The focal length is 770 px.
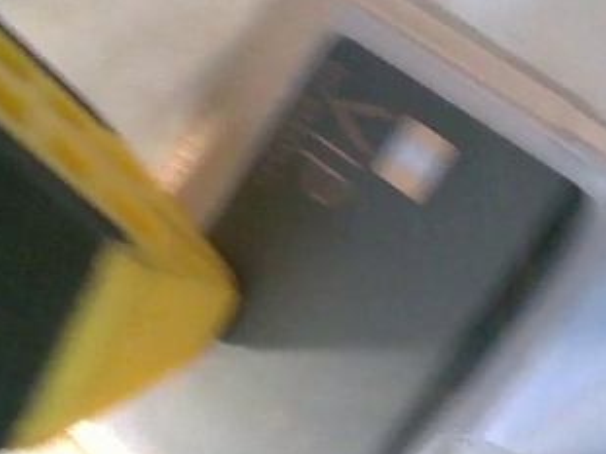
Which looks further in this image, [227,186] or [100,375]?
[227,186]

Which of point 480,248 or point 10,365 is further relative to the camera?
point 480,248

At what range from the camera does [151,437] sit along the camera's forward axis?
5.71 inches

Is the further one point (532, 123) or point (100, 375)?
point (532, 123)

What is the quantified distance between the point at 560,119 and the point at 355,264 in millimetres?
42

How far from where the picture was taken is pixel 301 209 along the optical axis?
14.0 centimetres

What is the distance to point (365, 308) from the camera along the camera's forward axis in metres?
0.128

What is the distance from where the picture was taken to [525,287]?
119mm

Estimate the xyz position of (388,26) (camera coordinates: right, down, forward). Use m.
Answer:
(0.016, -0.037, 0.145)

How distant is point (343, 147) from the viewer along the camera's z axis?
139mm

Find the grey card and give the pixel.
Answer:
(361,238)

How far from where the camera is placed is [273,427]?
133mm

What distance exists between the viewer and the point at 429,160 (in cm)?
13.1

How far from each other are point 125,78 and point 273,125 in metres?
0.039

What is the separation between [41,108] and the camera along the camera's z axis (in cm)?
11.7

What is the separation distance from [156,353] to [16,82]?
4.5cm

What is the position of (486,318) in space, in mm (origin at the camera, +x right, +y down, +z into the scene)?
(29, 15, 120)
